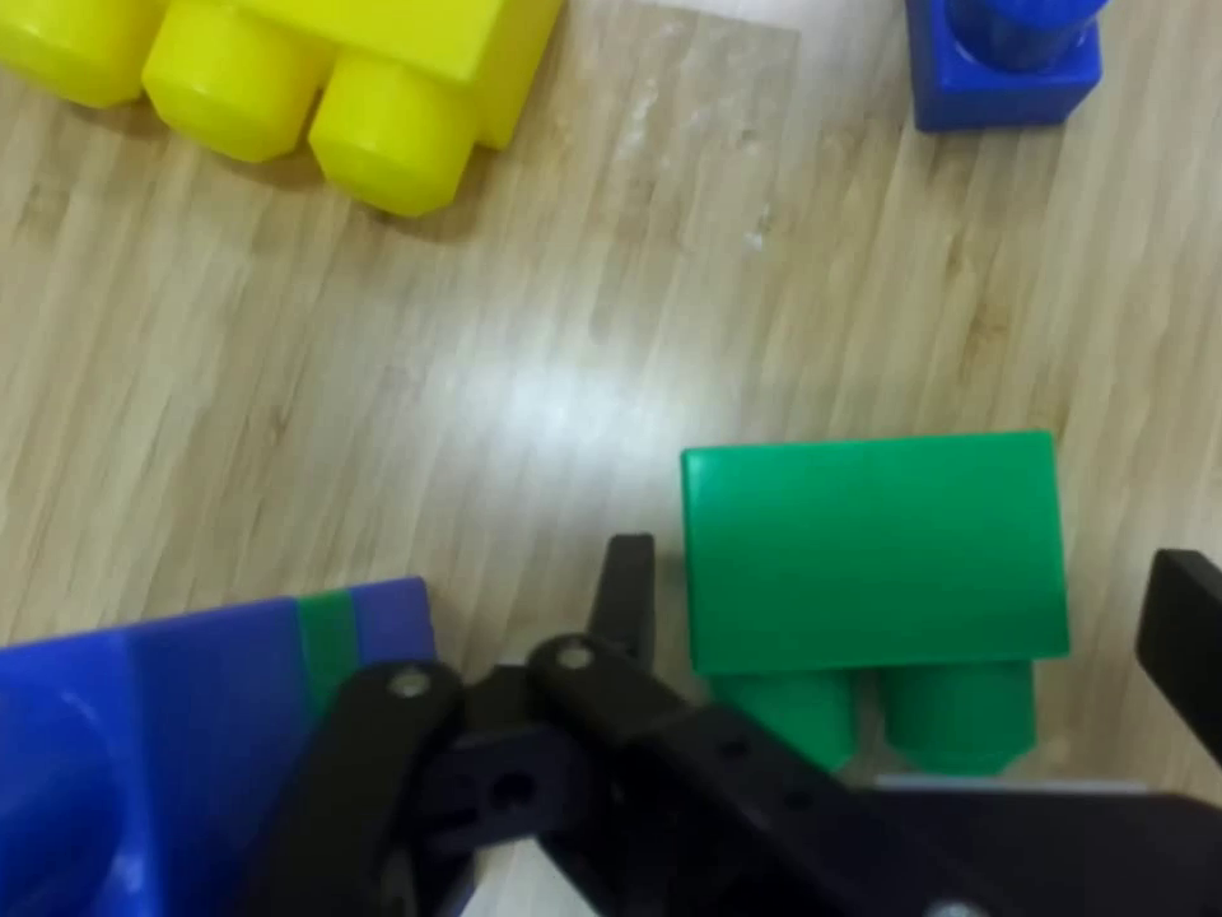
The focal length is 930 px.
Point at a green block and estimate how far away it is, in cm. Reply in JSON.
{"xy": [875, 555], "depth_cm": 15.1}
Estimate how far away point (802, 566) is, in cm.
15.1
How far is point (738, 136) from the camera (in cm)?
19.2
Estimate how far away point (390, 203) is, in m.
0.179
